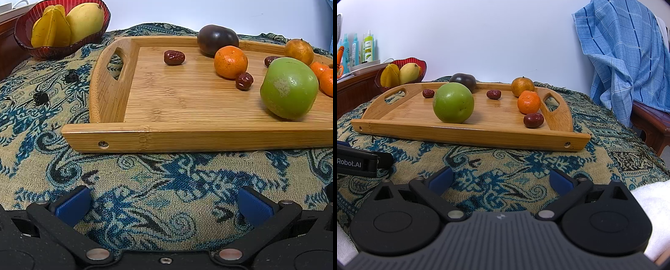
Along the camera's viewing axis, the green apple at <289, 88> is 17.2 cm out.
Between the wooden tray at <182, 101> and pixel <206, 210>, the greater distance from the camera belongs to the wooden tray at <182, 101>.
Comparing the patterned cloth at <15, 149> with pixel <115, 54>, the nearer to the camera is the patterned cloth at <15, 149>.
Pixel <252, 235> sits 6.7 cm from the camera.
